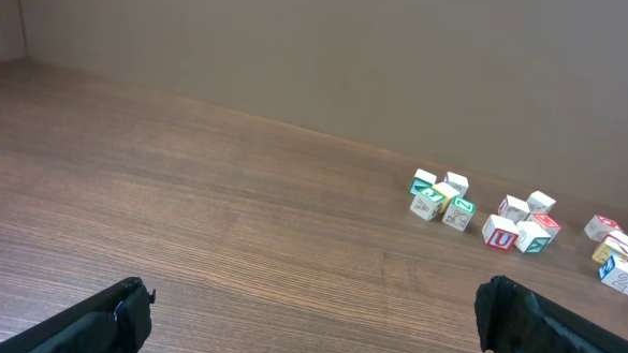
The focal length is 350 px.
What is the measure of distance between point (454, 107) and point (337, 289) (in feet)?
1.335

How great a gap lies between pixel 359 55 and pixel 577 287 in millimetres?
434

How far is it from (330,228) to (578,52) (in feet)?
1.567

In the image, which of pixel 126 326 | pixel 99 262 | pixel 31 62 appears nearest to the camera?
pixel 126 326

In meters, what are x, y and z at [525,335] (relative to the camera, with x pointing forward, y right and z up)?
(0.077, 0.047, -0.036)

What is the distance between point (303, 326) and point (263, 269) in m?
0.065

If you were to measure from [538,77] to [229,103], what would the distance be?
516 millimetres

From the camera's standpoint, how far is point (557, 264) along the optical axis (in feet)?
1.459

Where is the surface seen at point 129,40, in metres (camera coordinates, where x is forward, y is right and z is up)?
(0.580, -0.309, 0.228)

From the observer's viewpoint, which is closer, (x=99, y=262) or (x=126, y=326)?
(x=126, y=326)

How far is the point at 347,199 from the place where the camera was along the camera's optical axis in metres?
0.457

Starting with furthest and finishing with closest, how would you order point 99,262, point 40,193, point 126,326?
point 40,193
point 99,262
point 126,326

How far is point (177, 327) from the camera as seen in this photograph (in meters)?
0.253

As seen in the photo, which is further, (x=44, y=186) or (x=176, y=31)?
(x=176, y=31)

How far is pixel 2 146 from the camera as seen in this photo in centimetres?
37.9

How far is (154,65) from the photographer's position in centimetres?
59.8

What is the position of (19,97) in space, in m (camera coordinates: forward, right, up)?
(0.479, -0.406, 0.110)

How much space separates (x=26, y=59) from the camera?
589 millimetres

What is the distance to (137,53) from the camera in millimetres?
590

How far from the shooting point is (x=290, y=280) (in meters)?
0.316

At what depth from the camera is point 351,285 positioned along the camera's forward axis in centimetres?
32.8

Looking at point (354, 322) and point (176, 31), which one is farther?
point (176, 31)

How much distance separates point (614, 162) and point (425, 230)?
434 millimetres
